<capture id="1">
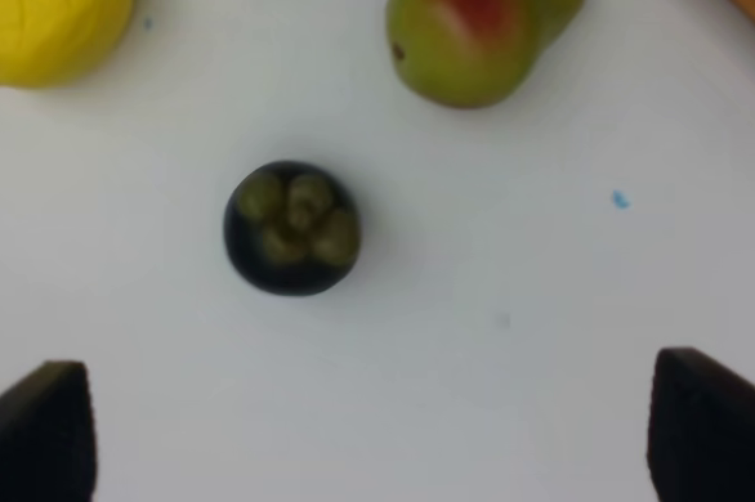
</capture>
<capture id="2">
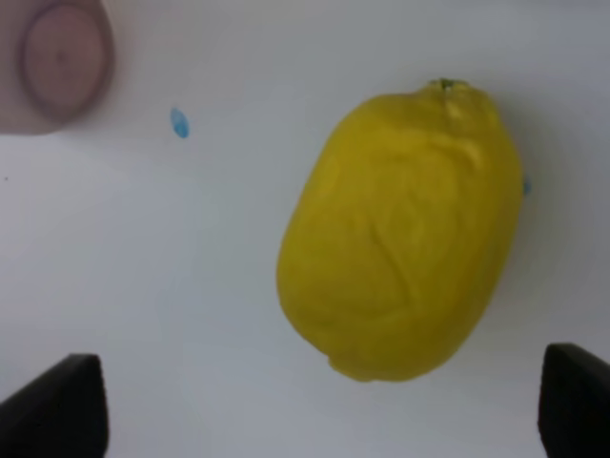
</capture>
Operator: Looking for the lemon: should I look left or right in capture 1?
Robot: left
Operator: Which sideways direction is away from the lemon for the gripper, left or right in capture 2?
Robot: left
